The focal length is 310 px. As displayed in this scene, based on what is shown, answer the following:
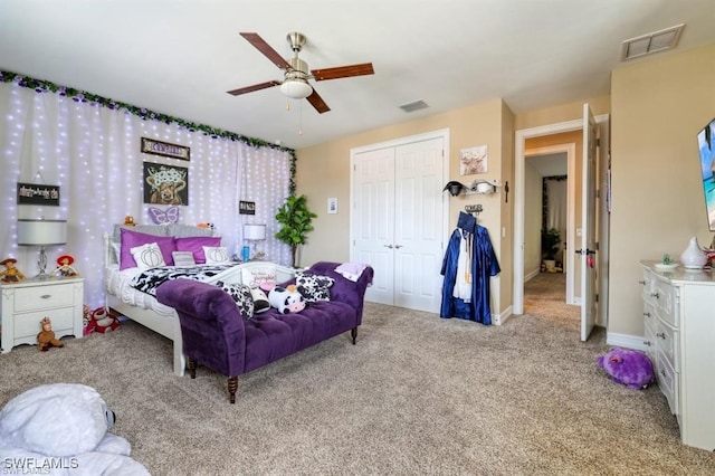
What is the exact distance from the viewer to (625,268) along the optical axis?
3.02 metres

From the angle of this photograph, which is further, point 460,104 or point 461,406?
point 460,104

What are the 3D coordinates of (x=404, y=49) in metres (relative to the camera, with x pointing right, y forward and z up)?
(0.41, 2.71, 1.63)

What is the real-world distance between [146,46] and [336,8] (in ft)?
5.64

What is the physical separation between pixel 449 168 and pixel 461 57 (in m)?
1.53

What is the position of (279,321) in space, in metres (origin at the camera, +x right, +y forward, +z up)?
(-0.60, 2.41, -0.64)

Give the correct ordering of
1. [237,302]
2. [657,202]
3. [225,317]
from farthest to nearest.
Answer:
[657,202] → [237,302] → [225,317]

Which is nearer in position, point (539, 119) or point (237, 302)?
point (237, 302)

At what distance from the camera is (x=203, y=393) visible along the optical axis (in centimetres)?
218

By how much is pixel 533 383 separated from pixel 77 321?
172 inches

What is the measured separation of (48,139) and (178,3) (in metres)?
2.54

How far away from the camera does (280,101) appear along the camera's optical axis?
12.5 feet

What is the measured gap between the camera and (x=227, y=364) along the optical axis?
2.00 m

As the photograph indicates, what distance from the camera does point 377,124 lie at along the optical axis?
4.68 metres

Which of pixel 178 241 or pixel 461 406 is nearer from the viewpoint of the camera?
pixel 461 406

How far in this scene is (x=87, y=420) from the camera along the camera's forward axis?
1.56 meters

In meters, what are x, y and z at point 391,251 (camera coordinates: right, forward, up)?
(0.52, 4.77, -0.21)

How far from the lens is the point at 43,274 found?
3312 millimetres

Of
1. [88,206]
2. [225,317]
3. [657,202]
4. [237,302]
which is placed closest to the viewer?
[225,317]

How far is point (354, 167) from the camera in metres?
5.18

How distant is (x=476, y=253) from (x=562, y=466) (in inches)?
99.6

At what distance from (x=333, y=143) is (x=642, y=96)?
4.02 m

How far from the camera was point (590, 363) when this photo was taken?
2670 millimetres
